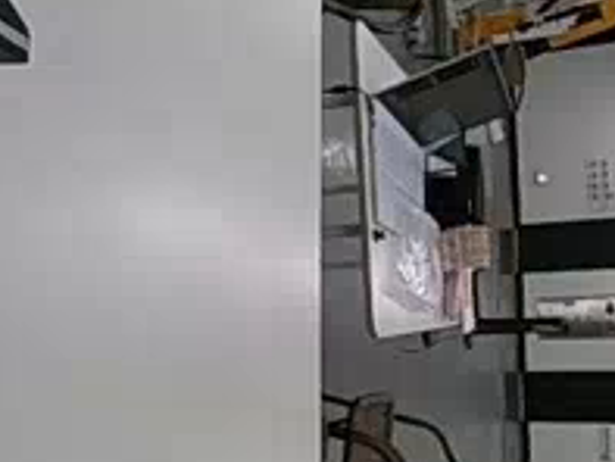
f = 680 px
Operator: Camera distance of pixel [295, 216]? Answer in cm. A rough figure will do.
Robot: 66 centimetres
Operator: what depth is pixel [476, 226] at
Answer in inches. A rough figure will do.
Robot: 68 inches
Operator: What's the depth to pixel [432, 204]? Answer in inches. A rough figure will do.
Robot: 67 inches
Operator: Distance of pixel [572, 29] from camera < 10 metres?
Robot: yep
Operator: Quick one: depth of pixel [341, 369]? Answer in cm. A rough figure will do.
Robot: 321 centimetres
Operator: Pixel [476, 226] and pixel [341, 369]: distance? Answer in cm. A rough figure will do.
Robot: 165 centimetres
